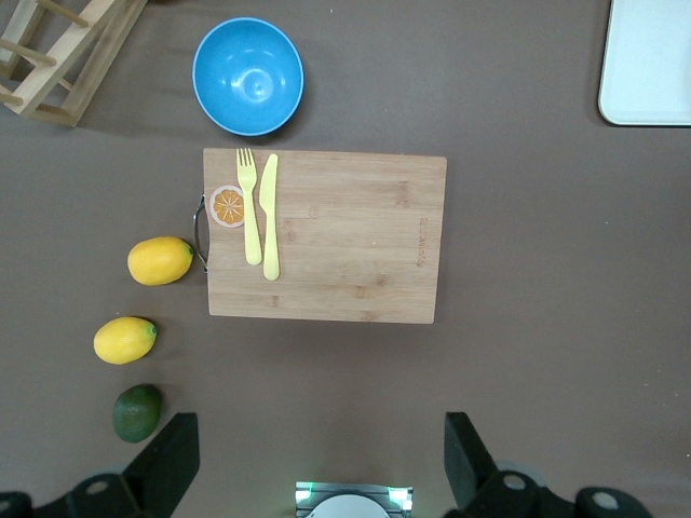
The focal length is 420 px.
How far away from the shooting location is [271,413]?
66.1 centimetres

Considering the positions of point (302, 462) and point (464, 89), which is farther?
point (302, 462)

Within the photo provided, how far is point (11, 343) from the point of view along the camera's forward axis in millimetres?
636

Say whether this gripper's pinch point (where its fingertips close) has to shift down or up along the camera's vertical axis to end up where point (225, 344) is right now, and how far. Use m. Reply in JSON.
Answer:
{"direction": "down", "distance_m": 0.061}

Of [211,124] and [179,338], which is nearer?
[211,124]

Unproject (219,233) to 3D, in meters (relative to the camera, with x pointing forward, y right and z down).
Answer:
(0.586, -0.181, -0.042)

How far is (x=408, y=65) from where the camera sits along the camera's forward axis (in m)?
0.55

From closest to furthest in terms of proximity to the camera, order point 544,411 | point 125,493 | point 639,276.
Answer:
point 125,493 → point 639,276 → point 544,411

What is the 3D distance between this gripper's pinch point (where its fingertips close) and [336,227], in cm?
43.5

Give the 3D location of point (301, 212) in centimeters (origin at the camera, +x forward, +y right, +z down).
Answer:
(58.0, -6.5, -7.1)

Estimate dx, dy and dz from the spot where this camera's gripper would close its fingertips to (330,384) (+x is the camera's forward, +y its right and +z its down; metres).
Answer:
(0.484, -0.018, 0.126)

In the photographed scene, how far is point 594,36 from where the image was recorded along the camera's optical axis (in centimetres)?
54.2

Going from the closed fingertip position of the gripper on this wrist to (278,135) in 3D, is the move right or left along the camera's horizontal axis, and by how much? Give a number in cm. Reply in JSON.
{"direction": "left", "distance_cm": 8.6}

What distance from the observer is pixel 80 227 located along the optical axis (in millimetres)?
596

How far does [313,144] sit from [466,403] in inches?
17.96

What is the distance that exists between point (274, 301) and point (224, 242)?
4.37 inches

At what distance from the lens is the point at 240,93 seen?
546 mm

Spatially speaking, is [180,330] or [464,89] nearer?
[464,89]

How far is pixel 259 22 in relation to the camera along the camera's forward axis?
0.49 metres

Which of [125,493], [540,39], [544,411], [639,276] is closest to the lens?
[125,493]

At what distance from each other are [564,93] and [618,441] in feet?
1.80

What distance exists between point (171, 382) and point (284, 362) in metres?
0.18

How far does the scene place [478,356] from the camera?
2.093ft

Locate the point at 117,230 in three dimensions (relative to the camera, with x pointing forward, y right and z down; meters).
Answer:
(0.597, -0.333, -0.048)

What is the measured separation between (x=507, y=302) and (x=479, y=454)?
0.54 m

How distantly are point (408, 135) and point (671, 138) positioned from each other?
0.36 metres

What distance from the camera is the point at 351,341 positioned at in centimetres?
63.3
